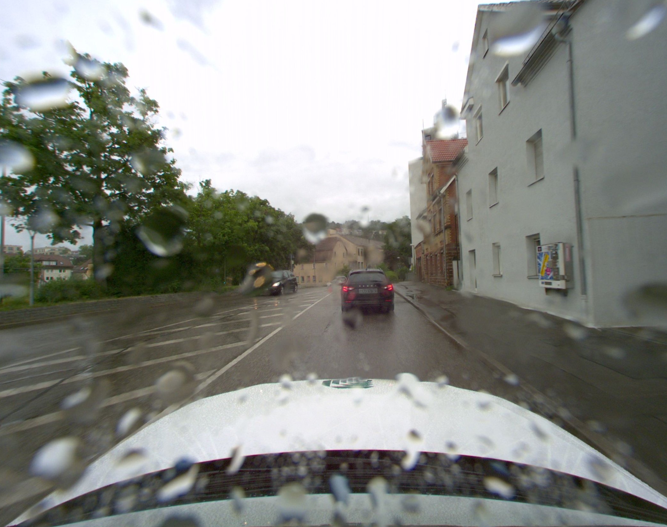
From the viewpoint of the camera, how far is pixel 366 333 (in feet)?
30.0

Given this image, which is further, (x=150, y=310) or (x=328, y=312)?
(x=150, y=310)

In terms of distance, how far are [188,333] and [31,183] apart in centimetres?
994

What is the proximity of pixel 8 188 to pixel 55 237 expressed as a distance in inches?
110

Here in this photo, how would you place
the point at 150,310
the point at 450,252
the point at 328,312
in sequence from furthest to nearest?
the point at 450,252
the point at 150,310
the point at 328,312

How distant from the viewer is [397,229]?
7584 cm

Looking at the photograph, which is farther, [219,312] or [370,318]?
[219,312]

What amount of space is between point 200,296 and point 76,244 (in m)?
6.22

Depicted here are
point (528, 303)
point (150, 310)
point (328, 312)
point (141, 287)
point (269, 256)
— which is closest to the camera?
point (528, 303)

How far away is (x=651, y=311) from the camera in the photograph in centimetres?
594

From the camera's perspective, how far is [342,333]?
9.27m

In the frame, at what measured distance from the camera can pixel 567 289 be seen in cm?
692

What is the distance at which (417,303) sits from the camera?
11386mm

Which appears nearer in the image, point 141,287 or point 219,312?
point 219,312

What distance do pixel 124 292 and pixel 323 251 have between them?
201 ft

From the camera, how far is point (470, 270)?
1414 centimetres

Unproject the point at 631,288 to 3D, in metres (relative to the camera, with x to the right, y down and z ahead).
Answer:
(6.02, 0.50, 6.04)

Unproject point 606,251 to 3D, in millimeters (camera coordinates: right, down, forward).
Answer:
(5608, -249, 6157)

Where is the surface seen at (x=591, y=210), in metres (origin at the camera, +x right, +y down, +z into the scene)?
(5.41, -1.10, 6.28)

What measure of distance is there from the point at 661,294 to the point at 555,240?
6.99 feet

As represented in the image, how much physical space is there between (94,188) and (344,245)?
66.5 m

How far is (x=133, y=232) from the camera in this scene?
14.8 meters

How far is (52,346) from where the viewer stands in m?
6.46
